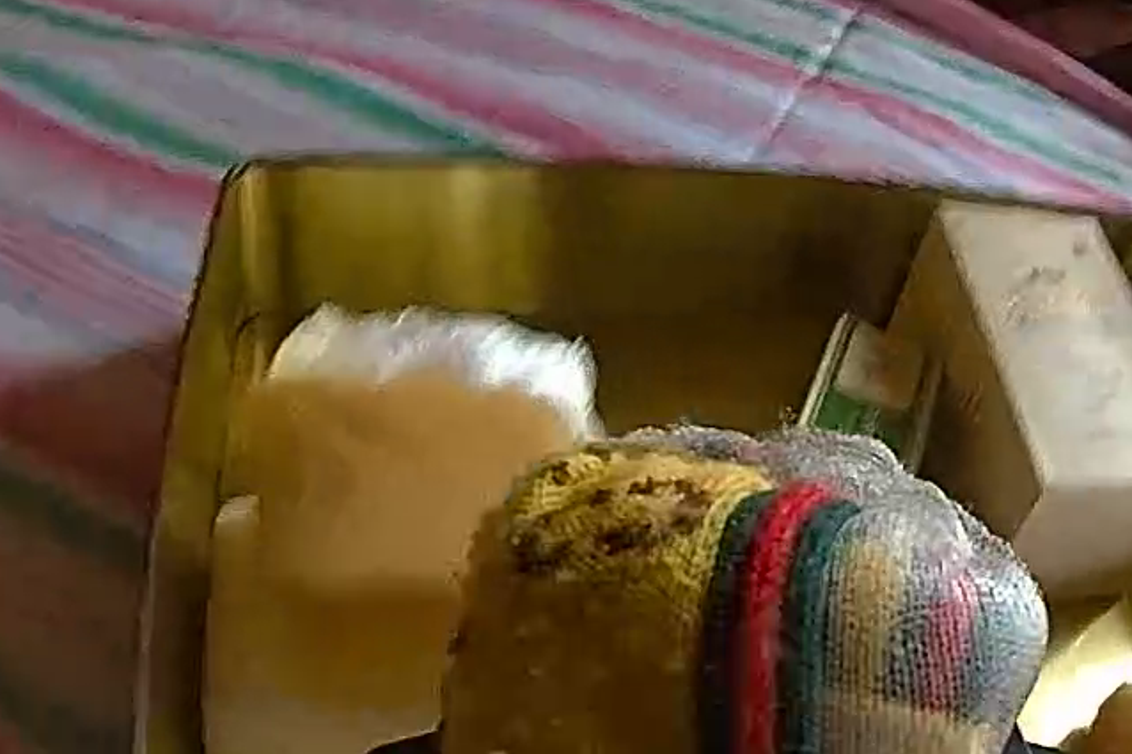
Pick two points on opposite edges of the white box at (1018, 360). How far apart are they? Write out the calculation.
Real span ≈ 11.1 cm
Endpoints: (941, 206), (1127, 577)
Span in the image = √((1127 − 941)² + (577 − 206)²) = 415 px
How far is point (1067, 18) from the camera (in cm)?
60.1
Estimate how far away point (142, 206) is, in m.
0.293
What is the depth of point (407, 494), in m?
0.185
